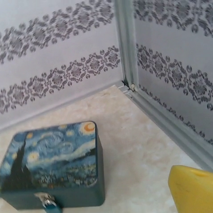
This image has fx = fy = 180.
Query: In which direction and by how much should the end effector translate sideways to align with the padlock at <48, 205>?
Result: 5.3 cm to the left.
Query: Along the approach vector, what's the offset from the TCP to the padlock at <48, 205>?
Result: 11.3 cm.
Query: Are my finger tips less than 9 cm off from the starry-night tin at <53, 160>?
Result: No.
Query: In the picture from the camera on the wrist, what's the up/down difference between the padlock at <48, 205> and the gripper's direction line?
Result: 18.7 cm down.
